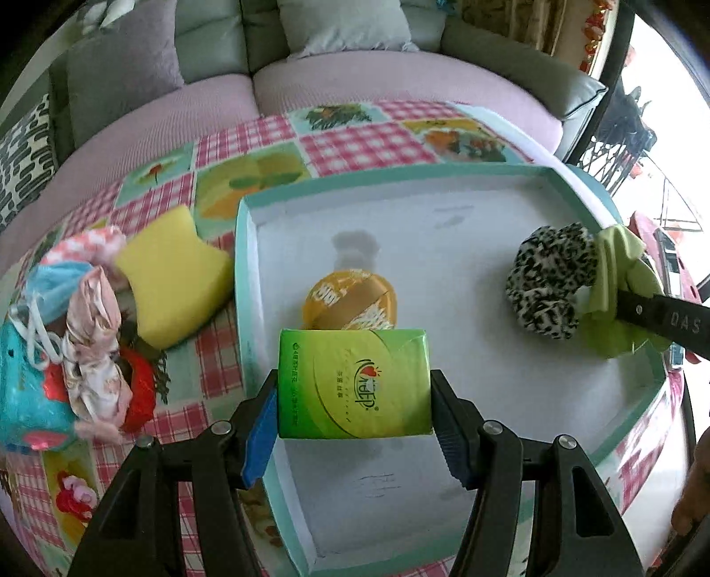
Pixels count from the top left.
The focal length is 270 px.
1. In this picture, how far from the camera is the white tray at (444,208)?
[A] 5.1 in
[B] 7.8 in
[B]
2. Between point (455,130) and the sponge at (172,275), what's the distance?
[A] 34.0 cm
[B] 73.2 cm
[A]
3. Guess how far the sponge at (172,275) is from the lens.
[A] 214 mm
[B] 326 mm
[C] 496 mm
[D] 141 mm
[D]
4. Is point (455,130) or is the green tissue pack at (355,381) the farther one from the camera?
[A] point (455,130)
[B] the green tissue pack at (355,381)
[A]
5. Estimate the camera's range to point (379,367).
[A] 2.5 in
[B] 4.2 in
[B]
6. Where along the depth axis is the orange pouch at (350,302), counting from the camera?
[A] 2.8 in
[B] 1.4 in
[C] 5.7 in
[C]
